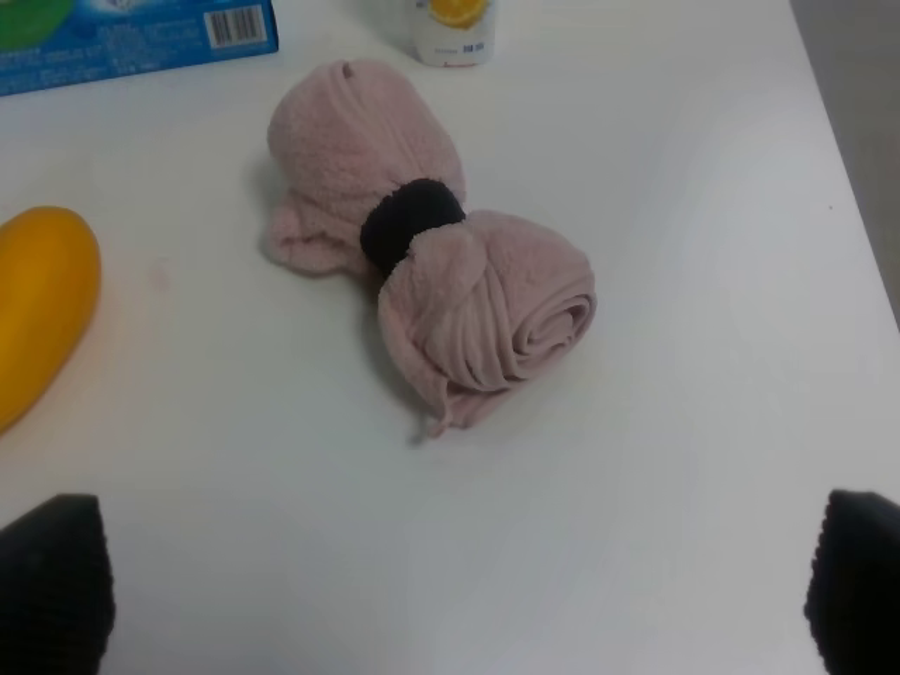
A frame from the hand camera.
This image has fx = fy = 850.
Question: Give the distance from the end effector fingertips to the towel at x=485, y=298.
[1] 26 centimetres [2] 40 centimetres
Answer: [1] 26 centimetres

